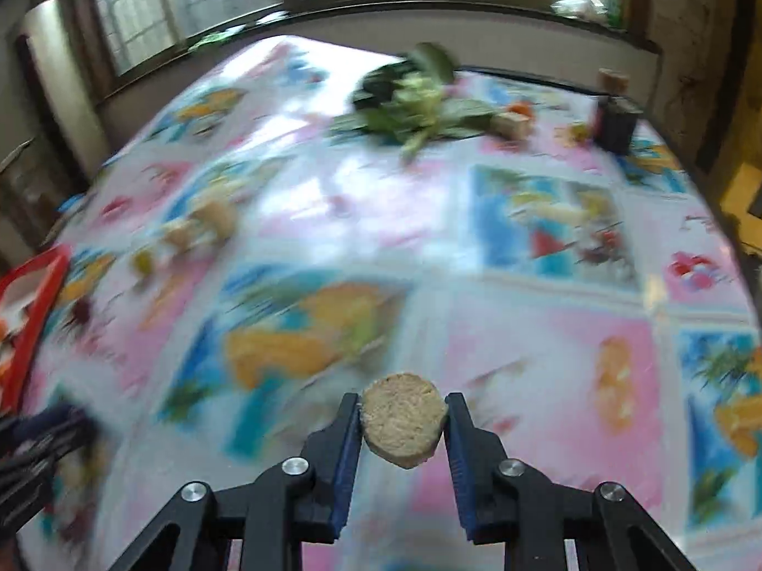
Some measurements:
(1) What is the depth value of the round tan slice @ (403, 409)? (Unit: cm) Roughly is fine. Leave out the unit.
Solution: 11
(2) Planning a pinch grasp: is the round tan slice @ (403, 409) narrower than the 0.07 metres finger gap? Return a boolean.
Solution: true
